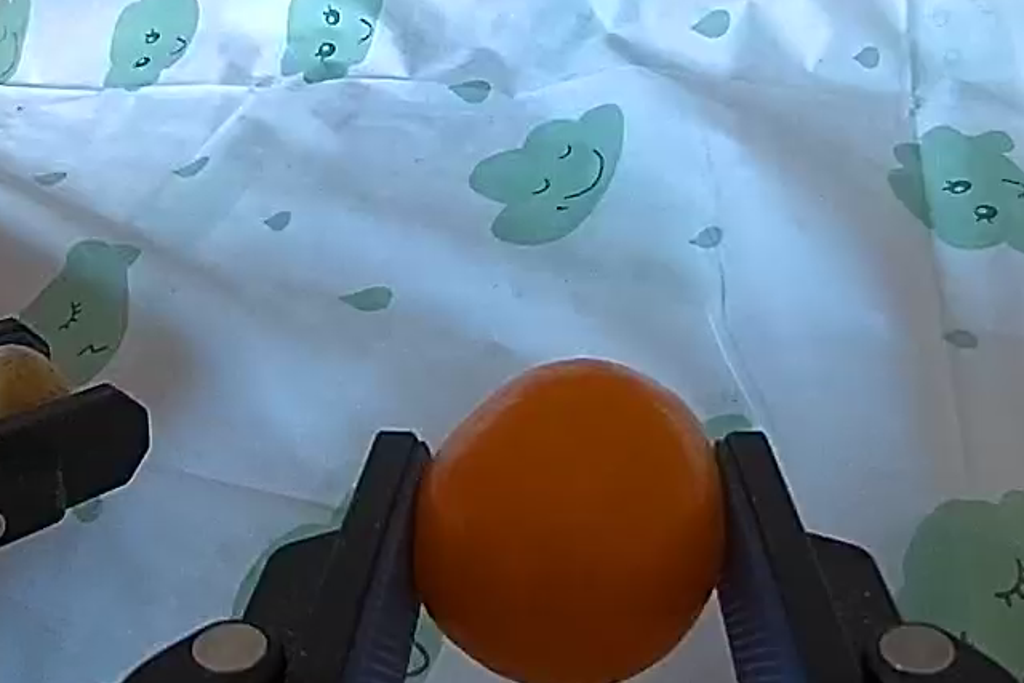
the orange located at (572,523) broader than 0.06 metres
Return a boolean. false
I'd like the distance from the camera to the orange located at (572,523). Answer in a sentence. Its depth is about 0.097 metres.
